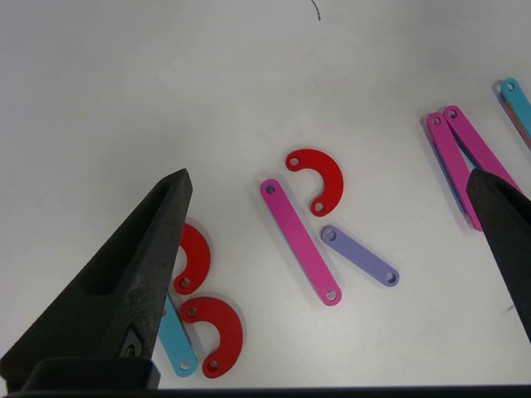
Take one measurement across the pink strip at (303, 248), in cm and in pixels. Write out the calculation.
Physical size ≈ 13.2 cm
Opposite edges: (265, 180), (335, 304)
Size in the image = √((335 − 265)² + (304 − 180)²) = 142 px
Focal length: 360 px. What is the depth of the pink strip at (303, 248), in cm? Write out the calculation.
Distance = focal length × physical size / size in the image = 360 × 13.2 / 142 = 33.5 cm
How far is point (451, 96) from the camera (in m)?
0.383
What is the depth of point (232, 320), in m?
0.320
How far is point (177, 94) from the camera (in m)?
0.349
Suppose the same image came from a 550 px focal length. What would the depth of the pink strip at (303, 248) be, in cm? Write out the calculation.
Distance = focal length × physical size / size in the image = 550 × 13.2 / 142 = 51.1 cm
